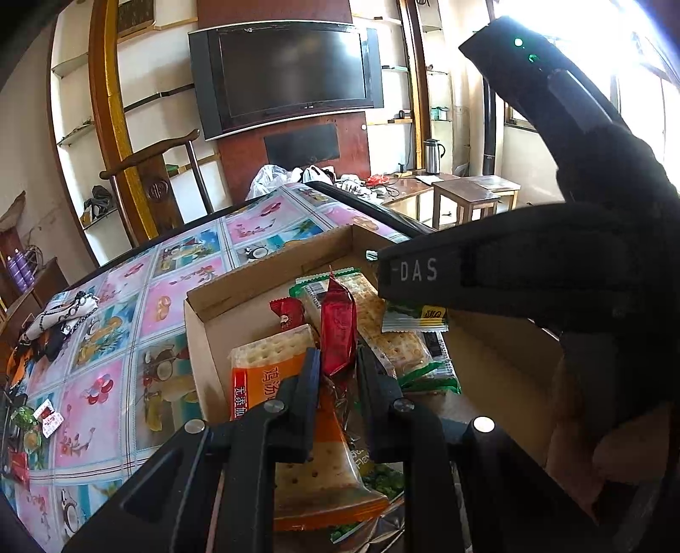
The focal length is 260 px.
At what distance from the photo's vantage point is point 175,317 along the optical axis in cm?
26.5

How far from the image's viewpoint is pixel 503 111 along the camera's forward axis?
70.54 inches

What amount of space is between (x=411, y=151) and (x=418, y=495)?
8.032 ft

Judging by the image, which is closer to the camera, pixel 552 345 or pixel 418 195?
pixel 552 345

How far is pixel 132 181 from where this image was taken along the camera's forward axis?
3.266 ft

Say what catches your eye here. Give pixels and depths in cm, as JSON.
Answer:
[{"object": "wooden chair", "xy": [157, 170], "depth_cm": 79.2}, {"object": "orange cracker pack", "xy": [263, 374], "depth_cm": 13.7}, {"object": "thin red candy wrapper", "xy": [337, 328], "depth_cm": 13.5}]

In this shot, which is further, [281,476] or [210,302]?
[210,302]

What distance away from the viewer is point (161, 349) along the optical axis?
22.4cm

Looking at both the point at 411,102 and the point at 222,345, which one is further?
the point at 411,102

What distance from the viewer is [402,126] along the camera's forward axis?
1.895 metres

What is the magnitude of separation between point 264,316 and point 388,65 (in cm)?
223.2

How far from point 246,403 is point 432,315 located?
12.4cm

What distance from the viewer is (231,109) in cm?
108.6

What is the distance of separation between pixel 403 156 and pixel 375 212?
6.567 ft

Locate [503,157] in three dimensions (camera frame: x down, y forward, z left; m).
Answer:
(-1.397, 2.168, -1.788)

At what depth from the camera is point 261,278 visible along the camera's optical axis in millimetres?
265

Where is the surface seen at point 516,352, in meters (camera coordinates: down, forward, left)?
(0.049, 0.158, -0.132)

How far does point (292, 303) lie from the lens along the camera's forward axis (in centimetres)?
21.9
